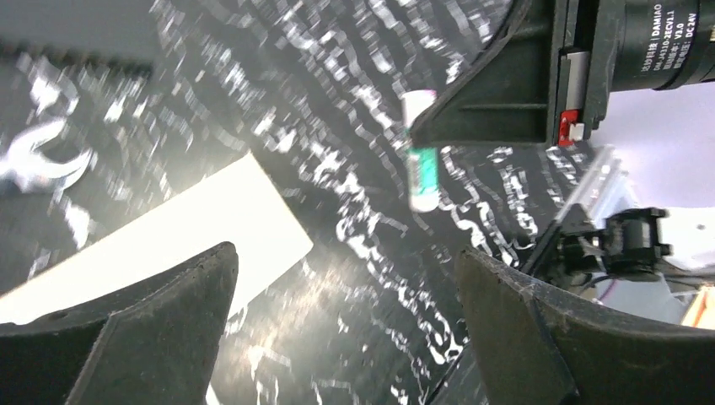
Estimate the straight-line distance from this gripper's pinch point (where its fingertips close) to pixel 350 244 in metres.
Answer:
0.243

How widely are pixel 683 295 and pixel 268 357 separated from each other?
85.7cm

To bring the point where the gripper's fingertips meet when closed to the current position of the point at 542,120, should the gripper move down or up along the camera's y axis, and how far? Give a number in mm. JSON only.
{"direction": "up", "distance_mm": 66}

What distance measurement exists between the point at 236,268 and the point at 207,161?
21.5 cm

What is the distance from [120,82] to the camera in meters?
0.314

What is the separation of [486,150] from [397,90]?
0.544 feet

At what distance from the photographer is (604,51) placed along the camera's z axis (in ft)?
0.557

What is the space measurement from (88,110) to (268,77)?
167 millimetres

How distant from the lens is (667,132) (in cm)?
62.9

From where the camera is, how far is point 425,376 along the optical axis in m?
0.402

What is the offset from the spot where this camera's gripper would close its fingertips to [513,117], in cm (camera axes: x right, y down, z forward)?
(9.7, -6.9, 6.1)

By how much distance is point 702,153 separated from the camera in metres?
0.615

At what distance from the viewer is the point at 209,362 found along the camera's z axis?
0.394ft

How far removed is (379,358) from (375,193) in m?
0.178

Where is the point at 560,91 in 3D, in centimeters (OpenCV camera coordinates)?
(10.9, -5.9, 18.8)

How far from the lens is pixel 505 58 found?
0.197m

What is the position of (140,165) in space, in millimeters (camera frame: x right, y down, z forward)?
(-180, -34, 308)

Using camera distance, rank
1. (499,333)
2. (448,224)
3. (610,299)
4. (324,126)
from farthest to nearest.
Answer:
(610,299) > (448,224) > (324,126) > (499,333)

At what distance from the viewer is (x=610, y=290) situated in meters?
0.608

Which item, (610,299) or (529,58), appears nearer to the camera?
(529,58)

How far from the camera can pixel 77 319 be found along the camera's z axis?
0.232 feet

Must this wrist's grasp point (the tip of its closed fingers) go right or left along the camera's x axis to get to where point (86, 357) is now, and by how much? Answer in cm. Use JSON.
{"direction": "left", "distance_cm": 4.5}

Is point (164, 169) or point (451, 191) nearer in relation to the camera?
point (164, 169)

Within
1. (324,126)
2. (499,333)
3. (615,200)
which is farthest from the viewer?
(615,200)

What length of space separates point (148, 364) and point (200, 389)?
0.117ft

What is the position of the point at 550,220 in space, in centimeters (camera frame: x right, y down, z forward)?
(31.5, 2.3, 57.3)

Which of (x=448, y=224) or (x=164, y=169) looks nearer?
(x=164, y=169)
